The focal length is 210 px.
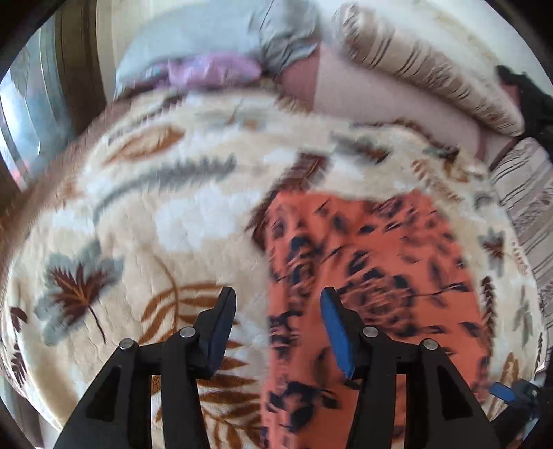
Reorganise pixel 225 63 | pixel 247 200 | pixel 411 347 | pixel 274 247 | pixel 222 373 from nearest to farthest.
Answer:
pixel 411 347 < pixel 222 373 < pixel 274 247 < pixel 247 200 < pixel 225 63

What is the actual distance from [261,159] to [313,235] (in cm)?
17.3

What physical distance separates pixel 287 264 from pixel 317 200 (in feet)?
0.245

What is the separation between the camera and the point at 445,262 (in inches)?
6.85

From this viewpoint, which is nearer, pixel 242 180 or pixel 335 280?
pixel 335 280

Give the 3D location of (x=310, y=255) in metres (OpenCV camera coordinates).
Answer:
(0.027, 0.015, 0.165)

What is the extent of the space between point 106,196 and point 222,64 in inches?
15.16

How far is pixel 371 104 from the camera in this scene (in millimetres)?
439

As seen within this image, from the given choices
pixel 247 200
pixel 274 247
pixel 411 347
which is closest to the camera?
pixel 411 347

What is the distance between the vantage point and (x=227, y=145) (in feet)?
1.010

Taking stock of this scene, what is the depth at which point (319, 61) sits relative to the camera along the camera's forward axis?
0.400 m

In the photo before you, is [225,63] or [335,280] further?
[225,63]

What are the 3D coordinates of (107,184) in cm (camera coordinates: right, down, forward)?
(-25.7, -7.9, 24.0)

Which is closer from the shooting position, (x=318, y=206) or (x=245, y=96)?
(x=318, y=206)

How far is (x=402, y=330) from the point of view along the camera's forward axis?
0.135 meters

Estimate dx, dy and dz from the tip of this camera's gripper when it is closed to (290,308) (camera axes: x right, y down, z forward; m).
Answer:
(0.011, 0.016, 0.012)

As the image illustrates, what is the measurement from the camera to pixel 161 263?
184 mm

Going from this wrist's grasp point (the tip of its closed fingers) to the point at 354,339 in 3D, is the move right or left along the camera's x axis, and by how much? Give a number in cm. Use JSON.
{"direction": "right", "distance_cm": 3.1}

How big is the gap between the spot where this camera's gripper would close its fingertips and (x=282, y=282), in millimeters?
28

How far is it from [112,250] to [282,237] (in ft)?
0.603

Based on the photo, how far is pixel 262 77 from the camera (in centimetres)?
44.4

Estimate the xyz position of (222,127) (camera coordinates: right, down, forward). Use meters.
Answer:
(-0.098, -0.200, 0.345)

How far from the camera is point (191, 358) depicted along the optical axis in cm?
6.5

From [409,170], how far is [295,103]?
314mm

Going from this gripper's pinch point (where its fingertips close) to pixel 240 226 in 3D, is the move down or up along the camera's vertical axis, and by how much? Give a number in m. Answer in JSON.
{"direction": "up", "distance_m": 0.045}

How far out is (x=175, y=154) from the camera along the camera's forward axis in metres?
0.289

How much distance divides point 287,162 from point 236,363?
10.50 inches
